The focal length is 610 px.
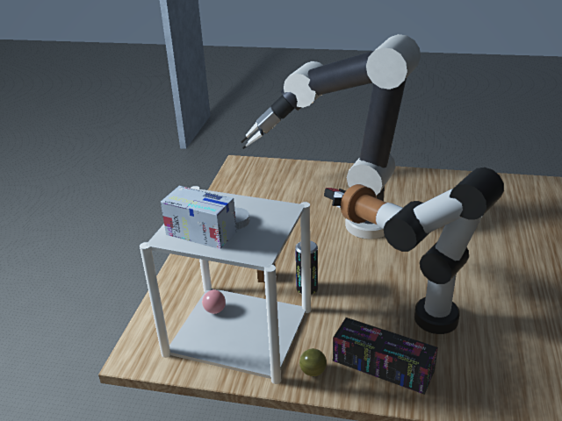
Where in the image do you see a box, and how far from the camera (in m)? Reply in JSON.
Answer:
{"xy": [385, 354], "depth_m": 1.216}

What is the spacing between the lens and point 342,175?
1.97m

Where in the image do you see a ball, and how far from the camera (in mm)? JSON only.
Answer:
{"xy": [313, 362], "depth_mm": 1236}

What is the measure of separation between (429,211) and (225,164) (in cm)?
101.6

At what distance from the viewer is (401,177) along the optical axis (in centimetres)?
194.9

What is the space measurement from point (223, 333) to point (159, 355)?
0.485 ft

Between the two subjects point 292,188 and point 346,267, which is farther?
point 292,188

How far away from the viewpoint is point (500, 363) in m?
1.28

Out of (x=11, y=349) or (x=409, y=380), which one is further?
(x=11, y=349)

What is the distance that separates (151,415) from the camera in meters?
2.21

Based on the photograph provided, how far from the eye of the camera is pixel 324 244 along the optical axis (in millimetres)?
1659

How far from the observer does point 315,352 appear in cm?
125.0

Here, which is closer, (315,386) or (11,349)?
(315,386)

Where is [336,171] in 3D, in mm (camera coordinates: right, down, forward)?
(183, -128, 1998)

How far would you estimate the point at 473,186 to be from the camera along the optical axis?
1.13 meters

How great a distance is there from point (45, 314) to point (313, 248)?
1730 mm

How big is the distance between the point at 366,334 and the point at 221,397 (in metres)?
0.33

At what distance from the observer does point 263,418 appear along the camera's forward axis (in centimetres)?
217.8

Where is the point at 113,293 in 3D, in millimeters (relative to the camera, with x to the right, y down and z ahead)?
(-768, 381, 2792)
